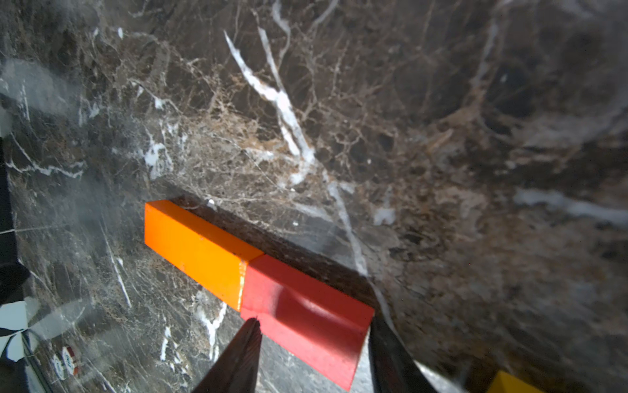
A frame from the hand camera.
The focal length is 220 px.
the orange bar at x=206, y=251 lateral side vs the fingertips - left
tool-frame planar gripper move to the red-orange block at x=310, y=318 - left 1 millimetre, up 6 millimetres
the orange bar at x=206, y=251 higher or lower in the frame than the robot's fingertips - higher
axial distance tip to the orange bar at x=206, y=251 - 33 millimetres
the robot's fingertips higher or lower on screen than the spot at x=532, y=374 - higher
